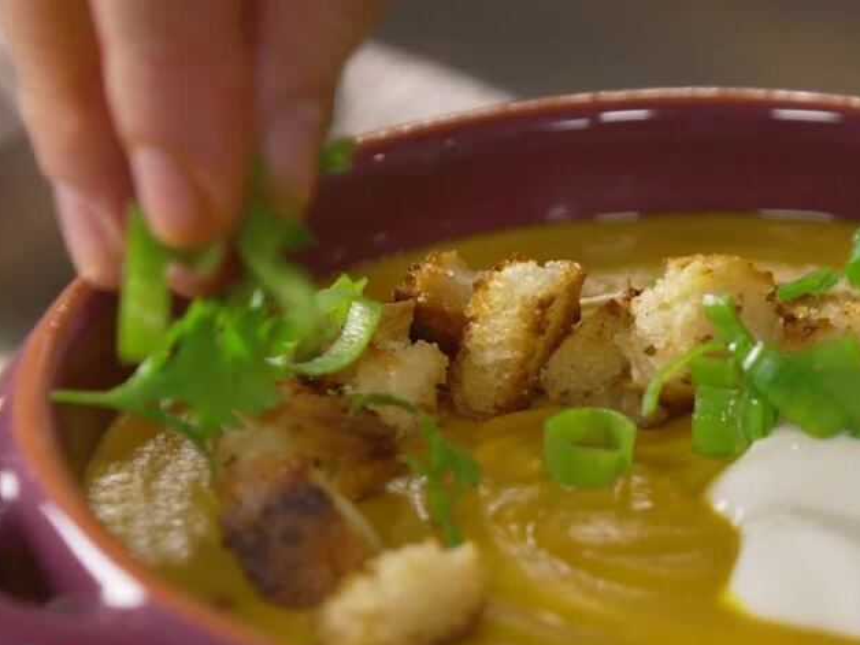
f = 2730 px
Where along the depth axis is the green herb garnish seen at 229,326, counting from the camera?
295 millimetres
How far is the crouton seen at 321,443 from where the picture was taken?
288 millimetres
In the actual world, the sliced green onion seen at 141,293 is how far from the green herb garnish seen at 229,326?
16 millimetres
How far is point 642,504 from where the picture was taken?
294 millimetres
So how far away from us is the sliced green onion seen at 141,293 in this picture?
280 millimetres
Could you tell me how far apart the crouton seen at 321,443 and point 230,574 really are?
19 millimetres
